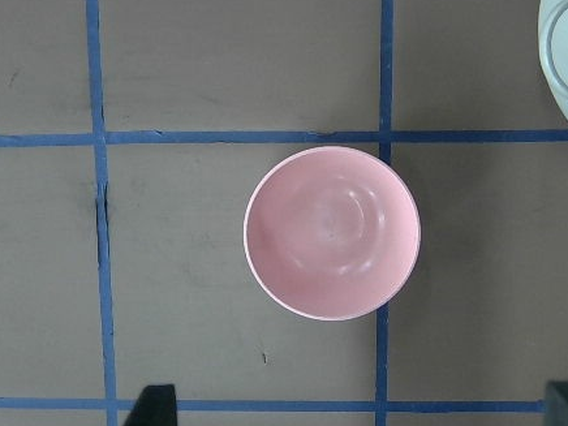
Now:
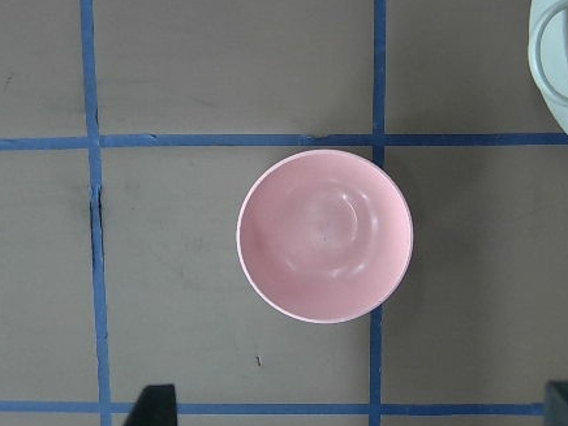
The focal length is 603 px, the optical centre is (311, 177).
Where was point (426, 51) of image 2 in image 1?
[433, 47]
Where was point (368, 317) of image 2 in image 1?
[374, 314]
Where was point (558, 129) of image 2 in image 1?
[566, 125]
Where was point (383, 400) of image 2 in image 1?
[389, 397]
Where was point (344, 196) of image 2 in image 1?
[351, 193]
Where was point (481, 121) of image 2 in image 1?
[488, 118]
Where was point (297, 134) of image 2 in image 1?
[304, 131]
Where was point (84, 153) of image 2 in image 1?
[89, 149]
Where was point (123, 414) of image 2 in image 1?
[126, 413]
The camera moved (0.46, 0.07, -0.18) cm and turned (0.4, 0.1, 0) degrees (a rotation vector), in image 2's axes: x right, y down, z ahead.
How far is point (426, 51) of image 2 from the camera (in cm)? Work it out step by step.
In image 1: (433, 47)
Lens distortion: small
With the camera's turn undone = (433, 47) rotated by (-0.4, -0.1, 0) degrees = (432, 51)
Disparity in x = 432 - 426 = 6 px, too small to triangulate
Depth by eye: about 49.5 cm
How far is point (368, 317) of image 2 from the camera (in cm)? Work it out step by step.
In image 1: (374, 314)
Lens distortion: small
With the camera's turn undone = (374, 314) rotated by (-0.4, -0.1, 0) degrees = (373, 318)
Disparity in x = 373 - 368 = 5 px, too small to triangulate
Depth by eye: about 52.3 cm
